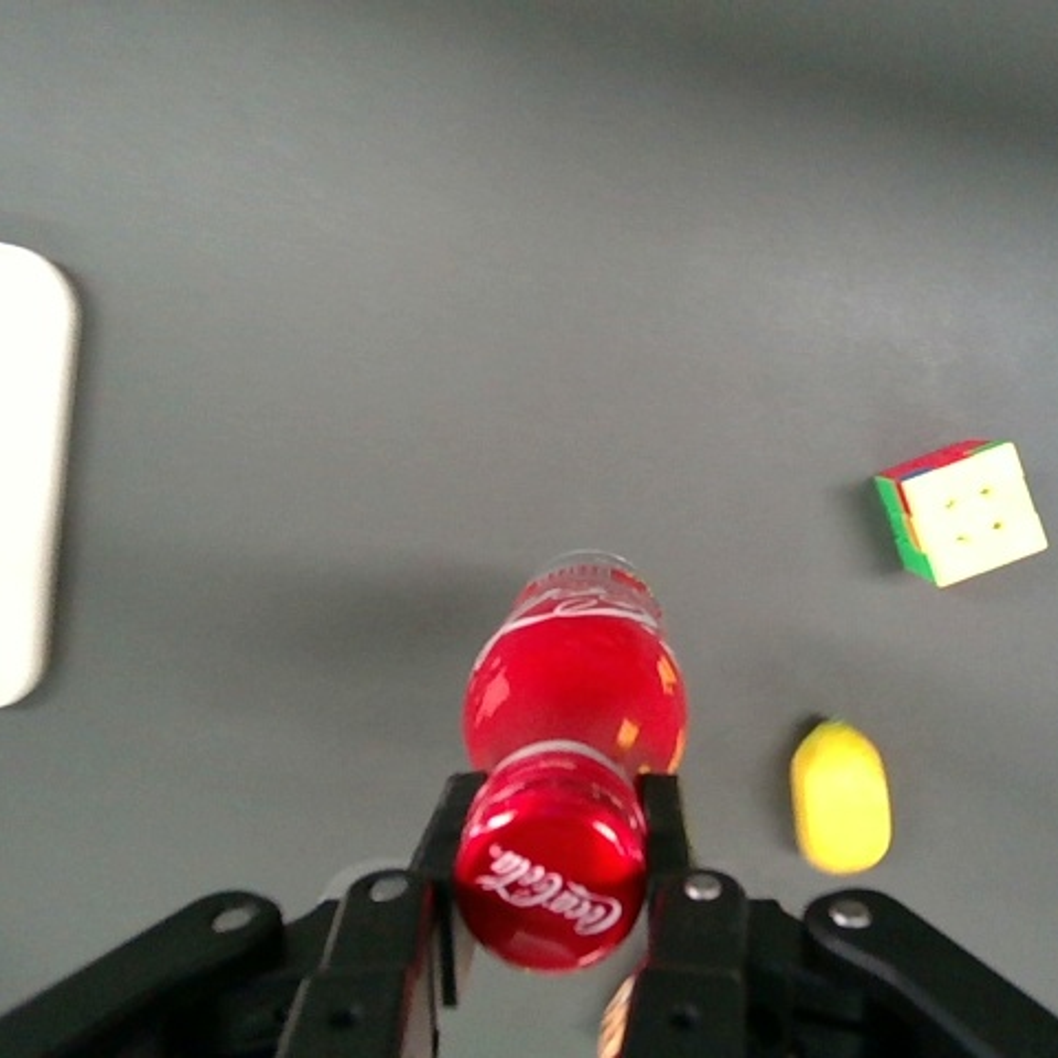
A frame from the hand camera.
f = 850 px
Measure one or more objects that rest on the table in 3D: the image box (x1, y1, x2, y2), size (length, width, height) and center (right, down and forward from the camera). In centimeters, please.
Rubik's cube: [875, 439, 1047, 586], [6.0, 5.7, 4.1], [19.6, -1.0, 38.1] cm
yellow plastic capsule: [791, 721, 893, 875], [6.6, 4.2, 4.8], [14.7, 12.6, 40.1] cm

